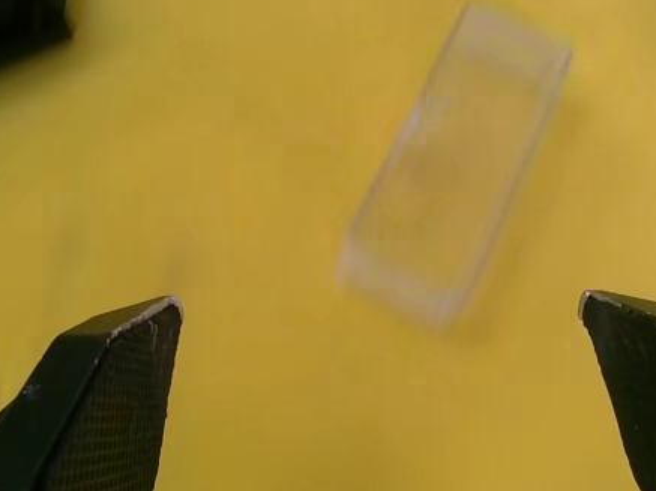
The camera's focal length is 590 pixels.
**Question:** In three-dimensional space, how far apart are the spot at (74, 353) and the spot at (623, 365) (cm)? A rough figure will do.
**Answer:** approximately 8 cm

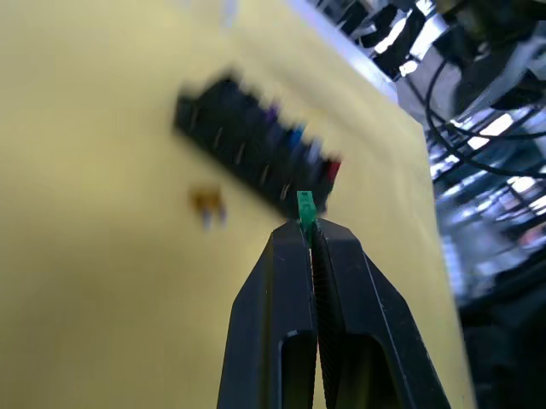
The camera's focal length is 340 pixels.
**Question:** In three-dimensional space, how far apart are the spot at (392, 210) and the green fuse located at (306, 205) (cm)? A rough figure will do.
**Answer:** approximately 23 cm

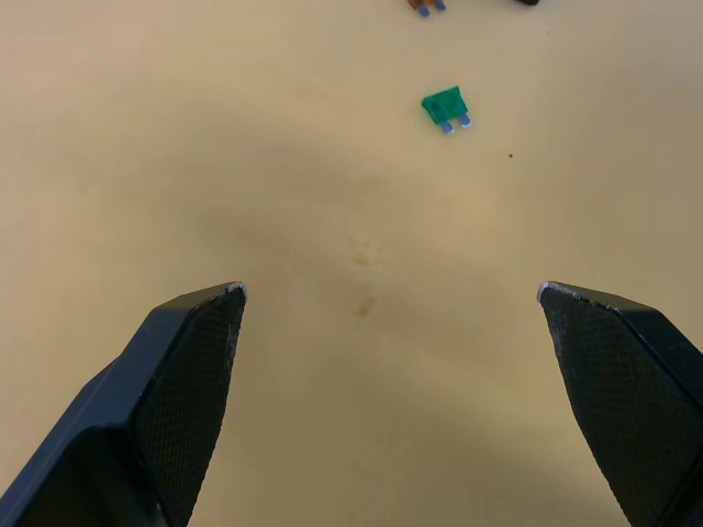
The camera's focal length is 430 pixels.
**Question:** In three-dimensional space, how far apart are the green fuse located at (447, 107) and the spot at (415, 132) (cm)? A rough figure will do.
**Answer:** approximately 2 cm

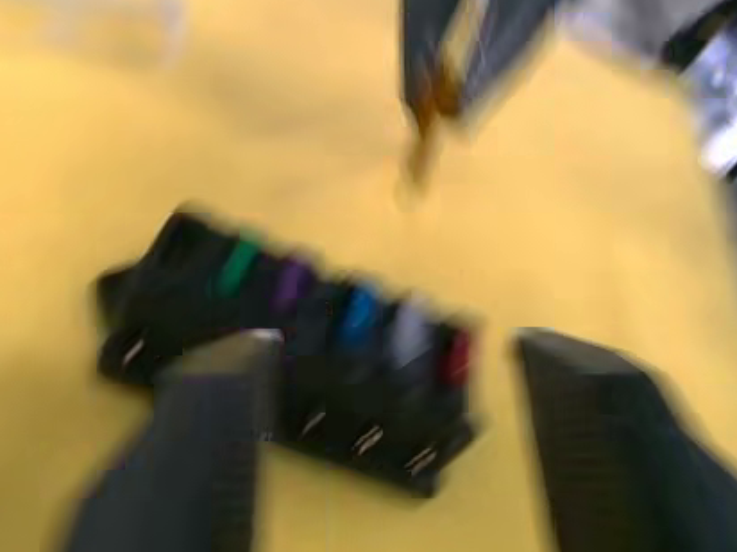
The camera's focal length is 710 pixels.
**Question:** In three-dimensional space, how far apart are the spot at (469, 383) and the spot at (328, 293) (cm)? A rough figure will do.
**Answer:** approximately 4 cm

